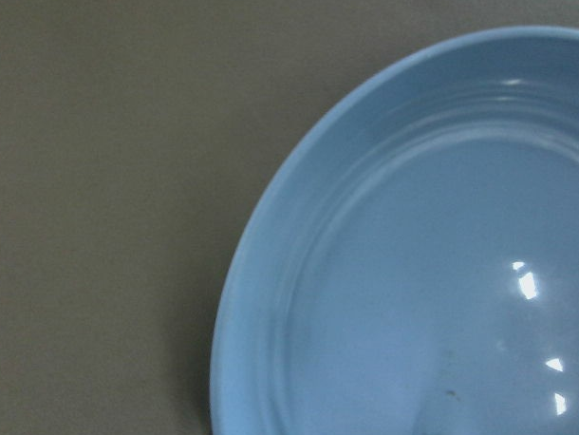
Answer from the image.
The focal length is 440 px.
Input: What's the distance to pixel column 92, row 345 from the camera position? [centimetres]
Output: 13.7 centimetres
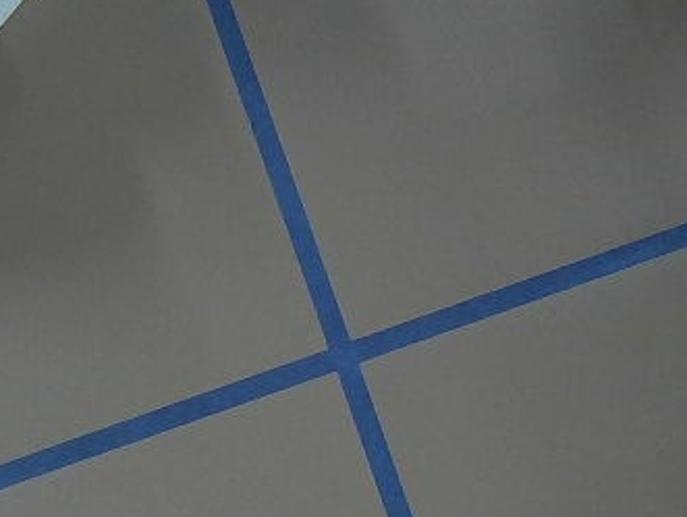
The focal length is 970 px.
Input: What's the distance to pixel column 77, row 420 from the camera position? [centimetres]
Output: 40.4 centimetres
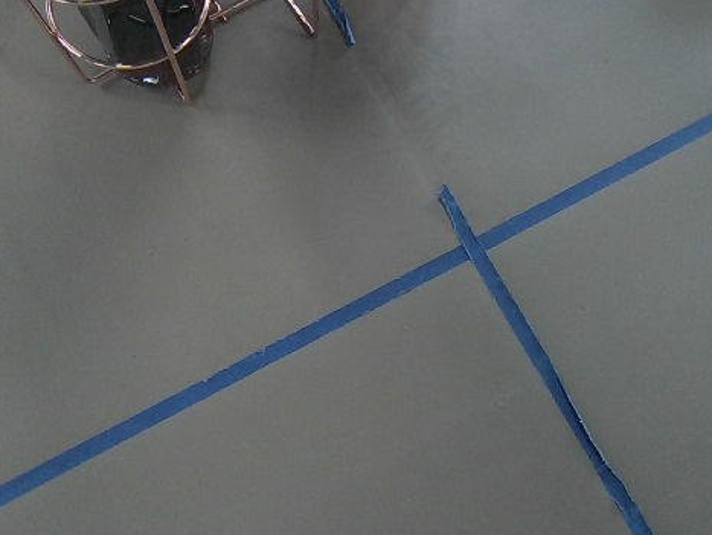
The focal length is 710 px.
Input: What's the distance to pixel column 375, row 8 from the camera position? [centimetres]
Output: 43.8 centimetres
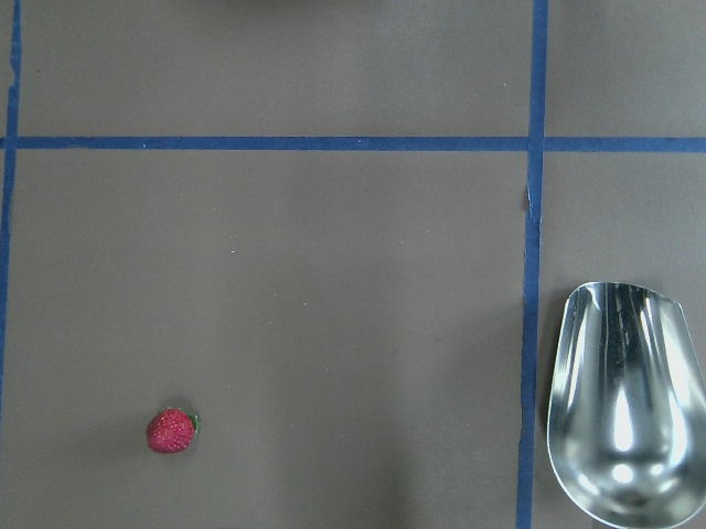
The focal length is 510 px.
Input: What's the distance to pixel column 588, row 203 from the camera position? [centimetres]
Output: 34.7 centimetres
